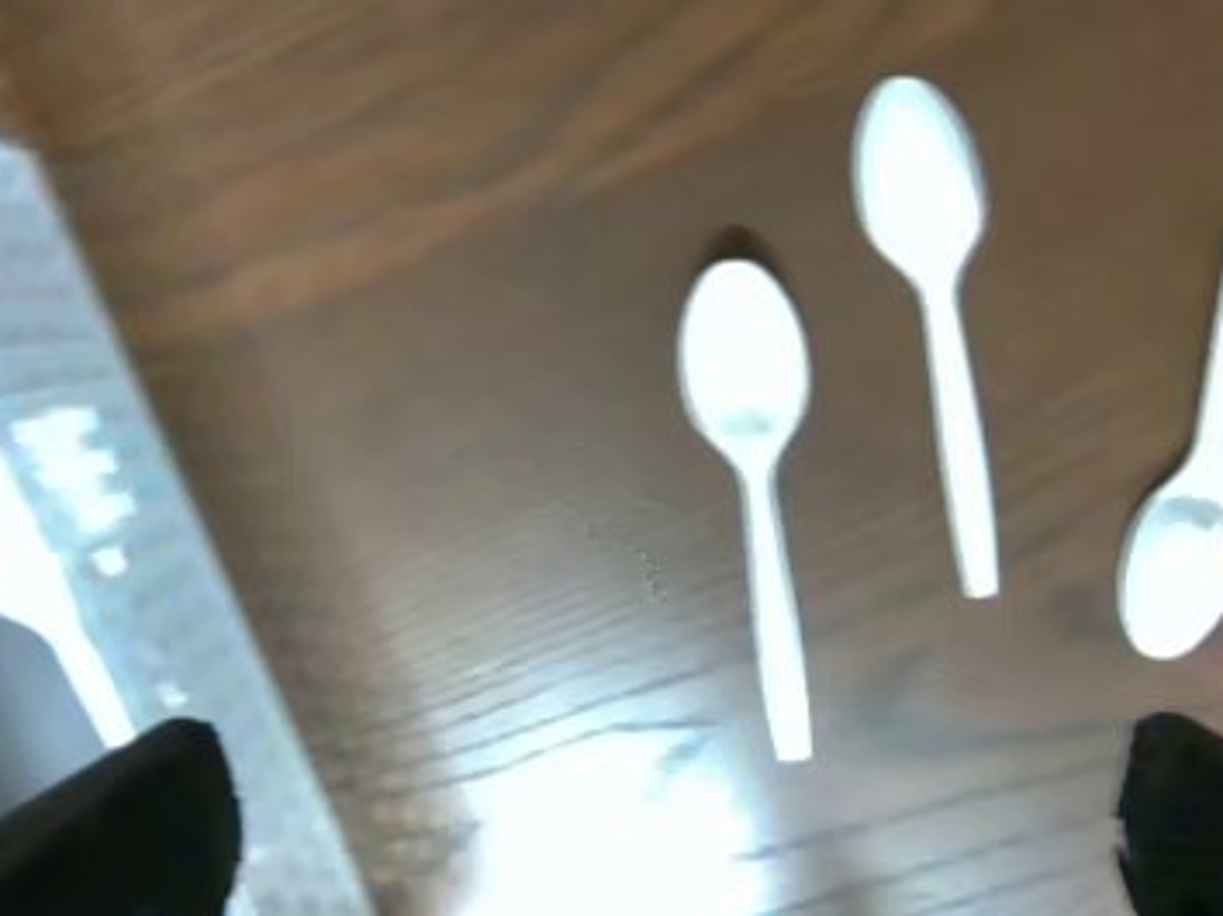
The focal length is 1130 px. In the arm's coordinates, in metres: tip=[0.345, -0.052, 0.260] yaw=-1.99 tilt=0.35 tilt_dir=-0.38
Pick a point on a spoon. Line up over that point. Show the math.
Spoon: at (1186, 558)
Where the gripper would land: (672, 441)
Gap right in the picture ≈ 0.166 m
Gap up in the picture ≈ -0.036 m
Picture right, in the arm's axes = (cos(yaw), sin(yaw)) = (cos(-1.99), sin(-1.99)) = (-0.407, -0.913)
Picture up, in the arm's axes = (-sin(yaw), cos(yaw)) = (0.913, -0.407)
Move = gap right × picture right + gap up × picture up = 0.166 × (-0.407, -0.913) + (-0.036) × (0.913, -0.407) = (-0.100, -0.137) m
Goal = tip + move = (0.345, -0.052) + (-0.100, -0.137) = (0.245, -0.189) m
Length of the move = √((-0.100)² + (-0.137)²) = 0.170 m
Lined up before moving (within 0.02 m)? 0.170 ≥ 0.02, so no
